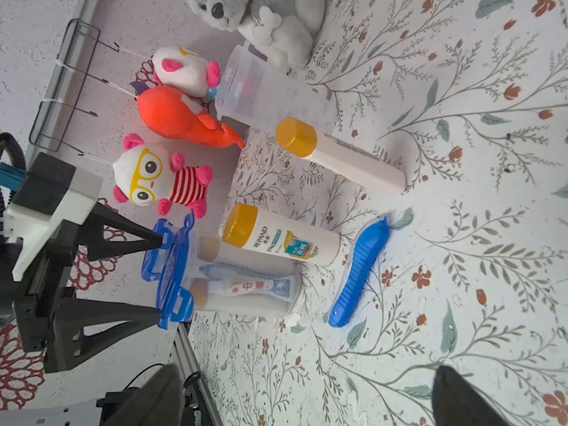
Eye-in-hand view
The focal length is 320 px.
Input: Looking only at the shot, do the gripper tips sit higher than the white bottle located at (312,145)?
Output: no
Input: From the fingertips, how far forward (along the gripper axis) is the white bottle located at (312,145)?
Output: 17.0 cm
